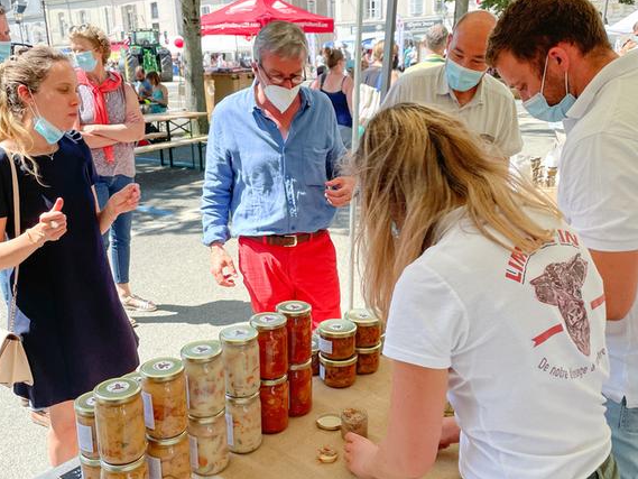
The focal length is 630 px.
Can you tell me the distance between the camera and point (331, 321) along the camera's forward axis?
6.11 ft

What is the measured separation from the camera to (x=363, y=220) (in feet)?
4.09

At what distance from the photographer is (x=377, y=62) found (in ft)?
31.7

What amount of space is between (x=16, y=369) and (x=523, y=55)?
5.82ft

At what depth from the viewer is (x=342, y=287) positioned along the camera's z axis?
5.09 metres

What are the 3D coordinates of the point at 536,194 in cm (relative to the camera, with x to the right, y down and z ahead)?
(44, -9, 127)

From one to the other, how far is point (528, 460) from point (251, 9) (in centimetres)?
1293

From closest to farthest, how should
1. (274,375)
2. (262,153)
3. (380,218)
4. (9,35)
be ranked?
(380,218) → (274,375) → (262,153) → (9,35)

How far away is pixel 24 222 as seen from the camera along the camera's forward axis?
6.69 ft

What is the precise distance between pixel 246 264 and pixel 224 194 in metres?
0.31

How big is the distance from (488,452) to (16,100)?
1779 mm

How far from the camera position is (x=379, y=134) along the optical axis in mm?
1198

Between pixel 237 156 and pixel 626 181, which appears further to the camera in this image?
pixel 237 156

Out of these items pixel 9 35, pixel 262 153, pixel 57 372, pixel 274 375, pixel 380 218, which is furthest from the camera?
pixel 9 35

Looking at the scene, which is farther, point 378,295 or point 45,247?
point 45,247

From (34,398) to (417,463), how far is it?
1.44 meters

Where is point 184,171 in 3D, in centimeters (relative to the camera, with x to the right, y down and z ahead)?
(-213, -108, 1006)

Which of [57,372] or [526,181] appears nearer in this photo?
[526,181]

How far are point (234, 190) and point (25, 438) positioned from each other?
1624 mm

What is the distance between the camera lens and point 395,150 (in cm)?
116

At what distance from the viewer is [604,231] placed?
1.41 m

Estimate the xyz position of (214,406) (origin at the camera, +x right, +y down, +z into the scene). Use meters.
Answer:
(-0.23, 0.37, 1.38)

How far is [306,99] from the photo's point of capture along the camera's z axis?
265 cm
